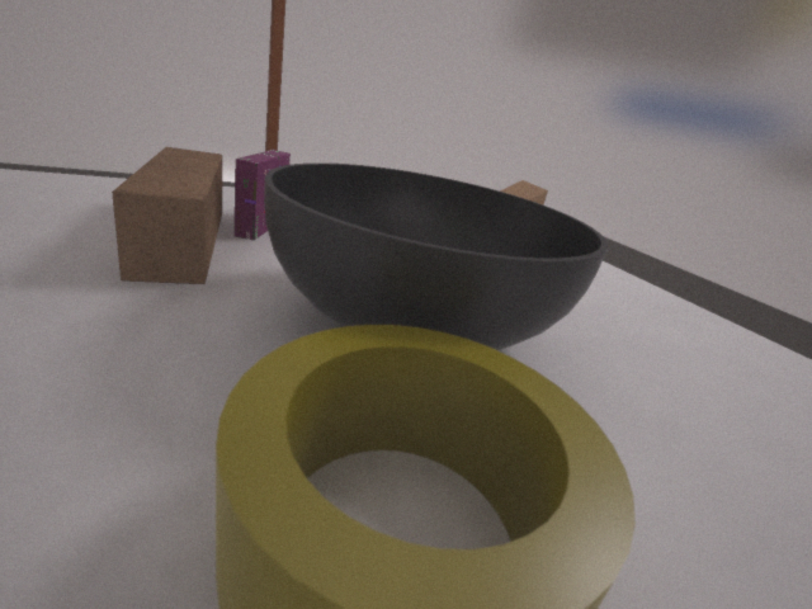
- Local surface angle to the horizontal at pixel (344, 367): 90 degrees
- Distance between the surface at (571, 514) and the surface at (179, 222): 247 millimetres
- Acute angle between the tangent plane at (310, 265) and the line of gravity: 14 degrees
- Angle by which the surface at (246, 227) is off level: 90 degrees
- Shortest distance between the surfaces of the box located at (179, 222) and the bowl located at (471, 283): 41 millimetres
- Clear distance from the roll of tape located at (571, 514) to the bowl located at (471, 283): 9 millimetres
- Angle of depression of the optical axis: 24 degrees
